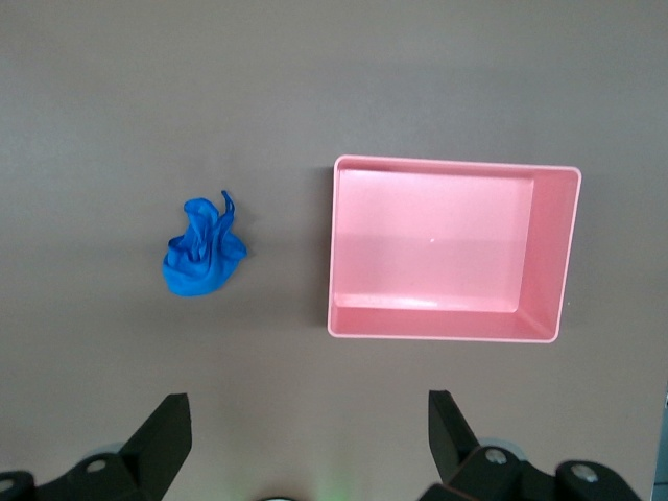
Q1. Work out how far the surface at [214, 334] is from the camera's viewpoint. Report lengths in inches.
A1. 25.3 in or so.

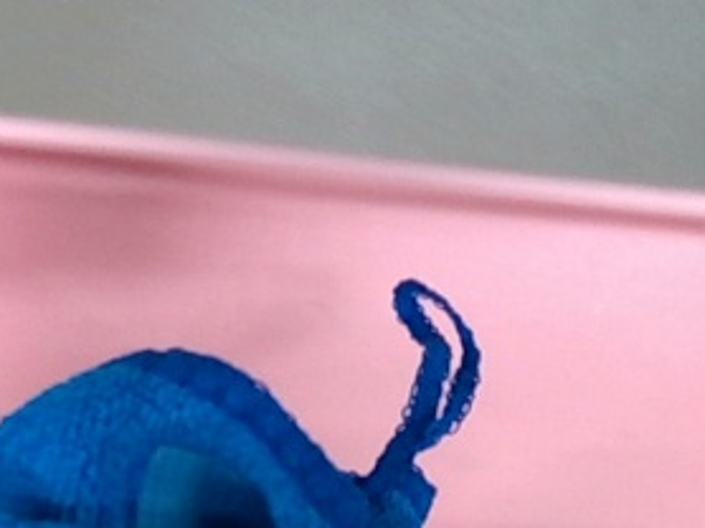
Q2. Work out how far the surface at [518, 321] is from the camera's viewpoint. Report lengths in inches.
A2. 11.4 in or so.

